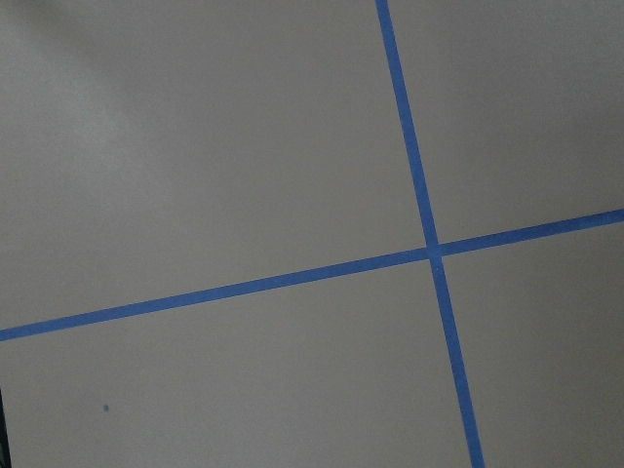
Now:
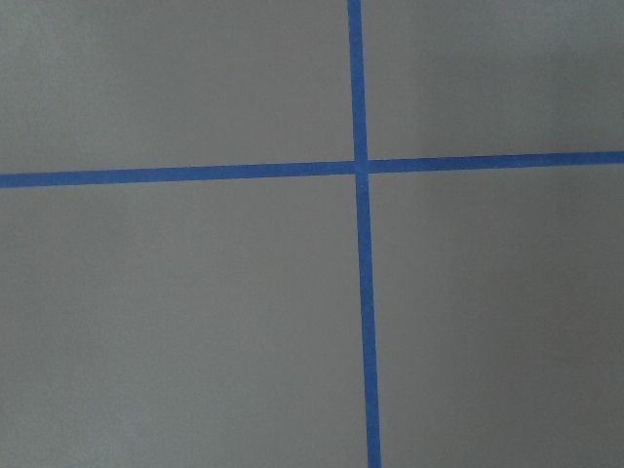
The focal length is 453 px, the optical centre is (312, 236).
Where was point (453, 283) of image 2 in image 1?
[541, 347]
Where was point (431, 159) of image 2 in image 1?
[498, 234]
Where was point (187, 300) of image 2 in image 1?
[296, 393]
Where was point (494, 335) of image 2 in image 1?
[591, 393]
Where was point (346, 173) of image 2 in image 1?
[421, 259]
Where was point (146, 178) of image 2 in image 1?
[247, 290]
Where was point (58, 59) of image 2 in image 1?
[163, 202]
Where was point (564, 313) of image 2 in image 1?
out of view
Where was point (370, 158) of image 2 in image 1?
[440, 242]
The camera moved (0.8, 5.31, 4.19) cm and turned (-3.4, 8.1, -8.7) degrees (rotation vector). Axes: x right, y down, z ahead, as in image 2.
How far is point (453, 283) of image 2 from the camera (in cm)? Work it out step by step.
Match in image 1: (541, 347)
Lens distortion: small
With the camera's turn undone = (541, 347) rotated by (3.4, -8.1, 8.7) degrees = (447, 340)
Shift in y = 340 - 283 = 57 px
Pixels from centre = 340 - 236 = 104 px
Depth = (focal length * move down - pixels from centre * move ahead) / shift = (453 * 5.31 - 104 * 4.19) / 57 = (2405.43 - 435.76) / 57 = 1969.67 / 57 = 34.6 cm
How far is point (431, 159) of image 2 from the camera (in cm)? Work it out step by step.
Match in image 1: (498, 234)
Lens distortion: small
With the camera's turn undone = (498, 234) rotated by (3.4, -8.1, 8.7) degrees = (427, 230)
Shift in y = 230 - 159 = 71 px
Pixels from centre = 230 - 236 = -6 px
Depth = (focal length * move down - pixels from centre * move ahead) / shift = (453 * 5.31 - (-6) * 4.19) / 71 = (2405.43 - (-25.14)) / 71 = 2430.57 / 71 = 34.2 cm
